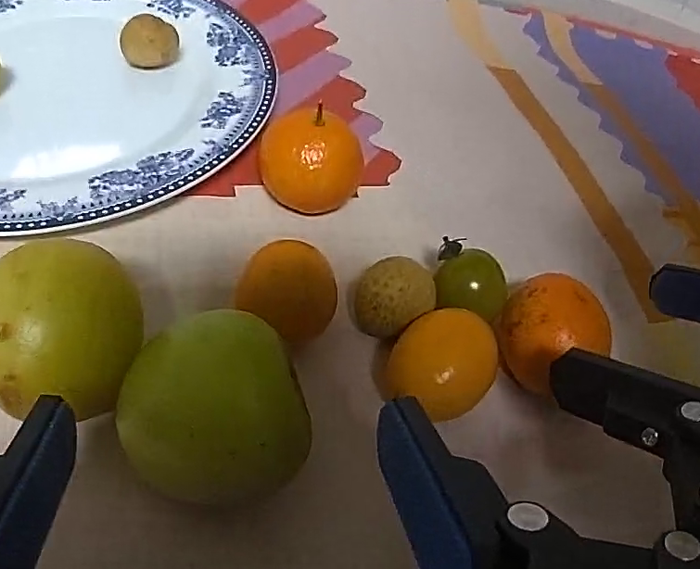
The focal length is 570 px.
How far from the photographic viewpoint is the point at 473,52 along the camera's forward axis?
13.65 inches

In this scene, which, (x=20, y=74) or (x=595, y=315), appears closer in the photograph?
(x=595, y=315)

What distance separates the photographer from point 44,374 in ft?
0.385

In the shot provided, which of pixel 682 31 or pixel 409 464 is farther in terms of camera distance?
pixel 682 31

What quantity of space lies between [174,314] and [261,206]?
0.199 feet

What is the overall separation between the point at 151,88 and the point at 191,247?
0.097 metres

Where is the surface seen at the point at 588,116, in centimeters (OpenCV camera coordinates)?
(16.0, -10.5, 33.9)

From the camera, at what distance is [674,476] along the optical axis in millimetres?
109

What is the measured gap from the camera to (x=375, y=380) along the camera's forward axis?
7.20 inches

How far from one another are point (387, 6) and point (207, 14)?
0.128m

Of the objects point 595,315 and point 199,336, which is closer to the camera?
point 199,336

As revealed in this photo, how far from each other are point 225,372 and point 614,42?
1.493 feet

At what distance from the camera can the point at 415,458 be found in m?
0.097

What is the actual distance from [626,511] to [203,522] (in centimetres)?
14.5

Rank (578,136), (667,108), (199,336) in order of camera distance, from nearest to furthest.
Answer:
1. (199,336)
2. (578,136)
3. (667,108)

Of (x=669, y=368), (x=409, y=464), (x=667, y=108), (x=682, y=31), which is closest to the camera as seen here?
(x=409, y=464)

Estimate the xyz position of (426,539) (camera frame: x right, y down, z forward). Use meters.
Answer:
(0.015, 0.043, 0.090)

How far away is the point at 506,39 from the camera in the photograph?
37.5 cm

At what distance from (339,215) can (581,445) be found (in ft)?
0.420

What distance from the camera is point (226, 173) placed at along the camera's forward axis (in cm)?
22.4

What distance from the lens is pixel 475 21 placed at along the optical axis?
370mm

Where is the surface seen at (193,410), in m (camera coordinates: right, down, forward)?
(-0.033, 0.028, 0.117)

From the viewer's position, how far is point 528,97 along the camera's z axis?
0.331m
